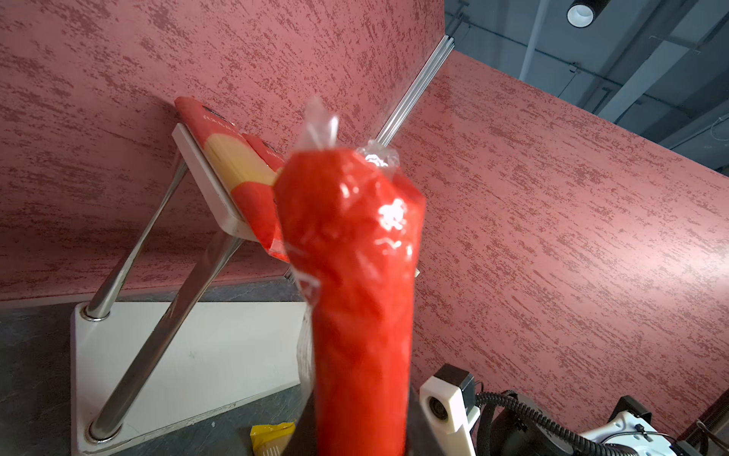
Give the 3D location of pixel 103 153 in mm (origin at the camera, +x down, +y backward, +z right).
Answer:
(-96, -358, -363)

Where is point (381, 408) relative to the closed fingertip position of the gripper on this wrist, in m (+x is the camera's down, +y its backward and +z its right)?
(-0.014, 0.039, 0.005)

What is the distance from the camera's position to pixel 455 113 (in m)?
0.82

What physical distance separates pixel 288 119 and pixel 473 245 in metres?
0.60

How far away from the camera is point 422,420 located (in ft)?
0.22

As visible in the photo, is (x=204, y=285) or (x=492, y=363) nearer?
(x=204, y=285)

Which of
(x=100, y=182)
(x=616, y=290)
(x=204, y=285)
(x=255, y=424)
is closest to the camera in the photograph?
(x=204, y=285)

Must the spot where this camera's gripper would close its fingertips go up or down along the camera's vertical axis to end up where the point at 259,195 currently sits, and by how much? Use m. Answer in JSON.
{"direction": "up", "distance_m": 0.076}

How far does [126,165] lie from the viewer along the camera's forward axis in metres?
0.39

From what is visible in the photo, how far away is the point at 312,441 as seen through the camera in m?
0.06

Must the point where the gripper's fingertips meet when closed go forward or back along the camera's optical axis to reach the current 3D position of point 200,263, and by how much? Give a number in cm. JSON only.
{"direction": "forward", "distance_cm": 14.8}

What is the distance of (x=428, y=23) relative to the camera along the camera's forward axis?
72.0 cm

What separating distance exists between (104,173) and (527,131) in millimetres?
951

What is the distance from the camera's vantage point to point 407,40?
2.288 feet

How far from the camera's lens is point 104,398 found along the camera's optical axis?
298mm

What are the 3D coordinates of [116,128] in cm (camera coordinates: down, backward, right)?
(-12.6, -35.3, -33.9)

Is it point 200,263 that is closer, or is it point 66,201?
point 200,263

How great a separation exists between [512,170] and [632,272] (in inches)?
14.24

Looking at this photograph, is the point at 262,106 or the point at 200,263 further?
the point at 262,106

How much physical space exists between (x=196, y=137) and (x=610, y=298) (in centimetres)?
91.7

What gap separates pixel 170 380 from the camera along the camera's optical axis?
357mm

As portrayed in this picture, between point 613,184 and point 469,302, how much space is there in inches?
18.26

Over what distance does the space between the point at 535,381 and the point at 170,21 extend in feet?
3.30

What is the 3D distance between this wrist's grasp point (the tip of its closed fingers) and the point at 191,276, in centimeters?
22.0

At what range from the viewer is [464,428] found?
22.0cm

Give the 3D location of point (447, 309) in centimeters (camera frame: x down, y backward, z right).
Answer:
(23.3, -77.4, 25.8)

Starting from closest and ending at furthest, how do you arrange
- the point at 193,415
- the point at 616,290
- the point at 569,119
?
the point at 193,415
the point at 616,290
the point at 569,119
